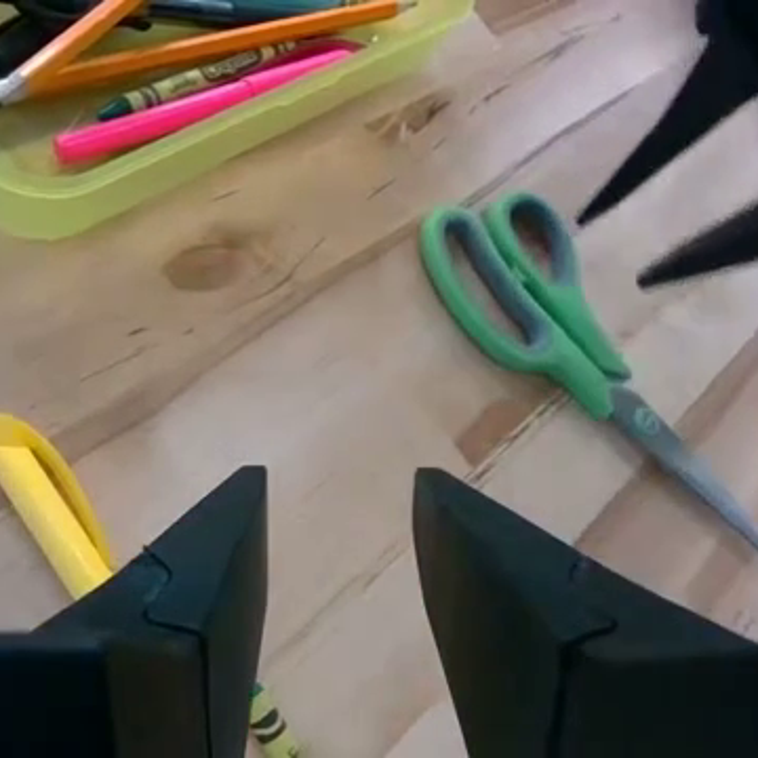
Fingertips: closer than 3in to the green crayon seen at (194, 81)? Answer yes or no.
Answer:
No
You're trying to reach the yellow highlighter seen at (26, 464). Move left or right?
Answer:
left
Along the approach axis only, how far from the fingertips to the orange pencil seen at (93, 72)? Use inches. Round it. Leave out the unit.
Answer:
6
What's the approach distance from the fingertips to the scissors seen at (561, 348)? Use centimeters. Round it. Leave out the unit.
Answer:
16
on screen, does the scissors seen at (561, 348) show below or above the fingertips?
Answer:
Above
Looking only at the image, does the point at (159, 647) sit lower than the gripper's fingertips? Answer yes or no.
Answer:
Yes
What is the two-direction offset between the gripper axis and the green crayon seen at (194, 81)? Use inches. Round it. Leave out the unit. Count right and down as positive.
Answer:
[-2, -3]
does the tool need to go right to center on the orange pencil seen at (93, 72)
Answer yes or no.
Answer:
No
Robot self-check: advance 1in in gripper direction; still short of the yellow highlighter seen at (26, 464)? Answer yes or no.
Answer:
Yes
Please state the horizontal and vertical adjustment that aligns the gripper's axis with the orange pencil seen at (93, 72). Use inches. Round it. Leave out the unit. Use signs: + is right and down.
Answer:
[-3, -3]
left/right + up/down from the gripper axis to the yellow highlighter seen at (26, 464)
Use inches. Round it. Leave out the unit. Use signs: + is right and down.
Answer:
[-3, 1]
